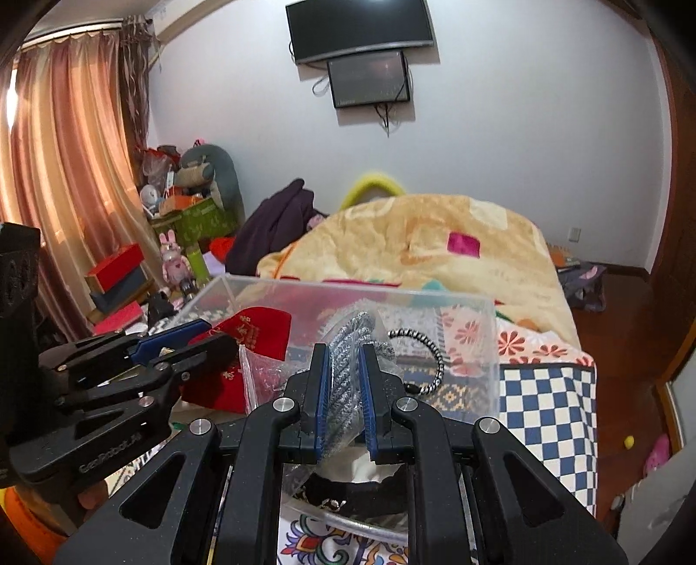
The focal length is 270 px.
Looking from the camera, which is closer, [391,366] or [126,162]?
[391,366]

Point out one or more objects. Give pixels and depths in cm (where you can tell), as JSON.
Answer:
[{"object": "bin", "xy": [491, 343], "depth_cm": 14.0}, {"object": "black-and-white hair tie", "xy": [429, 360]}]

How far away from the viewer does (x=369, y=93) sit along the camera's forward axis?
3.518 feet

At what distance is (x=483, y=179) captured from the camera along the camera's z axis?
1.217 m

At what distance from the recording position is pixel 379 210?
739 millimetres

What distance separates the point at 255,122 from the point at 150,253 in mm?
1085

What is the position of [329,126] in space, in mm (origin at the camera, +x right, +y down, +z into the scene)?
(-60, -895, 1296)

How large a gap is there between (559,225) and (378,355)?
1716 mm

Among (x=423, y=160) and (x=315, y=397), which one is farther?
(x=423, y=160)

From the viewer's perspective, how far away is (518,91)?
33.87 inches

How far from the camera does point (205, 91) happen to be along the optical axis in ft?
4.203

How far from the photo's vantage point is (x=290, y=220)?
0.858 m

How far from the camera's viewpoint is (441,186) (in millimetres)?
1322

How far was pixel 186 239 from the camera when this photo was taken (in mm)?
1385

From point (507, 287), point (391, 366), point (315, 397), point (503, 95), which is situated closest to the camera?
point (315, 397)

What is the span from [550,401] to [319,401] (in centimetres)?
20.2

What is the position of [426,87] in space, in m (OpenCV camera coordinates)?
(0.435, -1.017, 1.028)

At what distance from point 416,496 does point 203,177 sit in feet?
5.991
